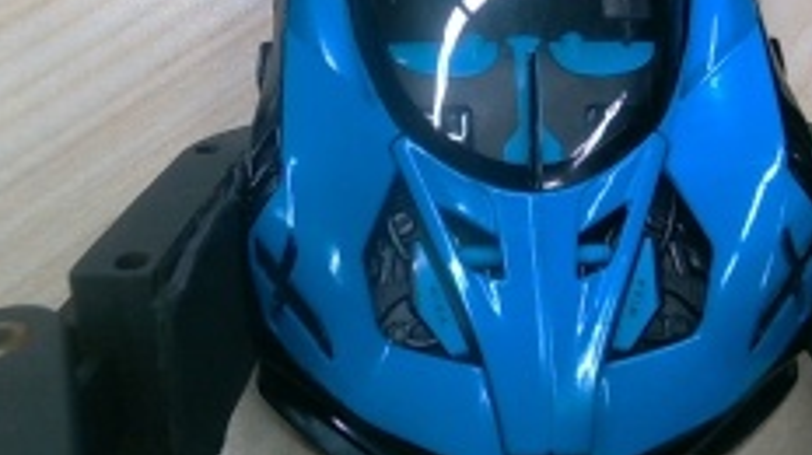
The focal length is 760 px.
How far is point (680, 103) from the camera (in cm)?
8.3
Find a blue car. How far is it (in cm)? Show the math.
Position in the image: (537, 243)
Opposite edges: (260, 110), (796, 110)
Size in pixels = 796 − 260 = 536 px
Real size ≈ 5.8 cm
Depth = focal length × real size ÷ size in pixels = 760 × 5.8 ÷ 536 = 8.2 cm
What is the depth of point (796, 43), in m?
0.126
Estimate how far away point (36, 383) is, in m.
0.056
